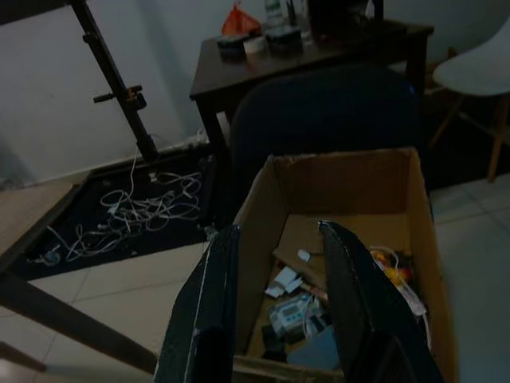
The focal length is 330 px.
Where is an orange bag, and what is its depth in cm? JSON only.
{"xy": [240, 23], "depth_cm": 146.1}
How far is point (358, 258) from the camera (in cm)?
8.5
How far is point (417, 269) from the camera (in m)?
0.545
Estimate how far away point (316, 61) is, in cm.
87.5
